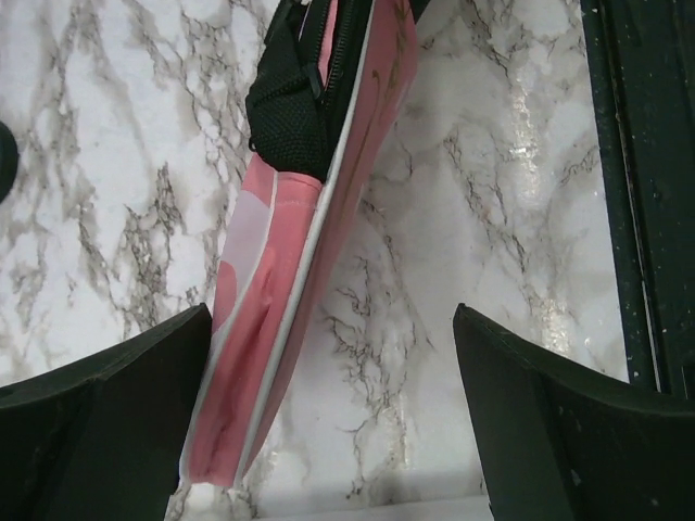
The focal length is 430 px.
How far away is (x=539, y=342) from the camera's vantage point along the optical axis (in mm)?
327

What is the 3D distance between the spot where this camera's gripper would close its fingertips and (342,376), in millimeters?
217

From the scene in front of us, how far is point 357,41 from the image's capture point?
14.3cm

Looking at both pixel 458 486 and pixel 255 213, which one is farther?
pixel 458 486

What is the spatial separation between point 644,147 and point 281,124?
1.038 feet

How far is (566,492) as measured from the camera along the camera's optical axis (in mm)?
74

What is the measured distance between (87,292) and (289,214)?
1.187 feet

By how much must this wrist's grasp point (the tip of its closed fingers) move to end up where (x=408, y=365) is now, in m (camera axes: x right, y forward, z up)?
(0.054, 0.195, -0.062)

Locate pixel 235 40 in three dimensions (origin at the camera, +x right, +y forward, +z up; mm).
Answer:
(-109, 398, 213)

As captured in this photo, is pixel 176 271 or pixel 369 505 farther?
pixel 176 271

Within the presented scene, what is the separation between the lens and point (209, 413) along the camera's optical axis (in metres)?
0.13

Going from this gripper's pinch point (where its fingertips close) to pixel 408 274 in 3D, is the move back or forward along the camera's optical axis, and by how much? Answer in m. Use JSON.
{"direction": "forward", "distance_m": 0.201}

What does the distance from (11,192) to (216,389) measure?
0.45m

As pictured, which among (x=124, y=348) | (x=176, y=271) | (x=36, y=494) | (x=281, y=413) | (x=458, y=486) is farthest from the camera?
(x=176, y=271)

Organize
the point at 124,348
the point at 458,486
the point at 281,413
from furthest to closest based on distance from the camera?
the point at 281,413 > the point at 458,486 > the point at 124,348

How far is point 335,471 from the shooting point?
349mm

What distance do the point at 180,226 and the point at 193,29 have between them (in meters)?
0.19

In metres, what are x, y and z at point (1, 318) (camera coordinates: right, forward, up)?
(-0.352, 0.425, -0.053)

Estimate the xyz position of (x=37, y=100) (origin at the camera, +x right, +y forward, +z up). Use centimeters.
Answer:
(-32.6, 43.8, 17.2)

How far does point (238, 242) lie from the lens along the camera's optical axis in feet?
0.48

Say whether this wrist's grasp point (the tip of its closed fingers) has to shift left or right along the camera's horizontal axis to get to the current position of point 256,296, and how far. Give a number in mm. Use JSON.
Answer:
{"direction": "left", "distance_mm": 24}

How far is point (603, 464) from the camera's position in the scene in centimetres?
6.3

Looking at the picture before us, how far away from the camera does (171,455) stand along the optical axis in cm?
11.7

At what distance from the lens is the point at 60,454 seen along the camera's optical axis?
0.07 meters

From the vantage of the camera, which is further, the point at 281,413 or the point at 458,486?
the point at 281,413

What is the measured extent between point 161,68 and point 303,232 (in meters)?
0.37

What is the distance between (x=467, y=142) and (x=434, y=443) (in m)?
0.24
